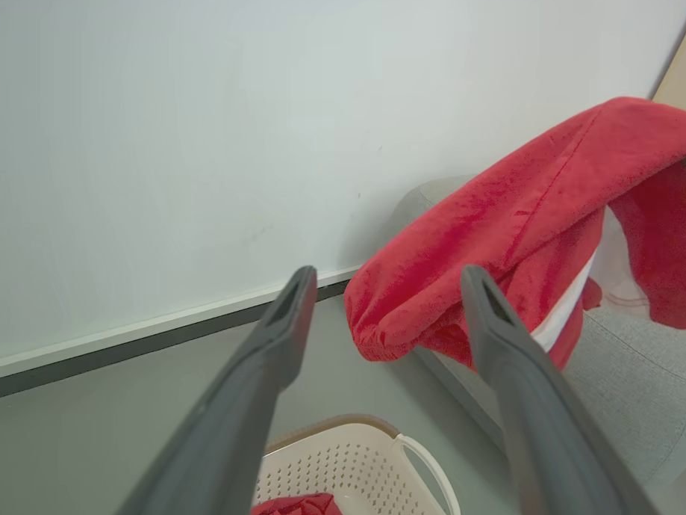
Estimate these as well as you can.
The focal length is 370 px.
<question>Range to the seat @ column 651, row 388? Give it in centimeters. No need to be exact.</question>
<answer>Roughly 36 centimeters</answer>
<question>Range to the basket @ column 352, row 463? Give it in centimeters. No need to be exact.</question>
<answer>Roughly 48 centimeters</answer>
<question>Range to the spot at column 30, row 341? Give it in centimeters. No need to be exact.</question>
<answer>Roughly 54 centimeters</answer>
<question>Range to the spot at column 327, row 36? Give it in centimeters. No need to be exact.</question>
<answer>Roughly 55 centimeters</answer>
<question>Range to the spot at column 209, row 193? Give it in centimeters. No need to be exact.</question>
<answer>Roughly 58 centimeters</answer>
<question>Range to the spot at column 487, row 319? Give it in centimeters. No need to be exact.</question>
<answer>Roughly 9 centimeters</answer>
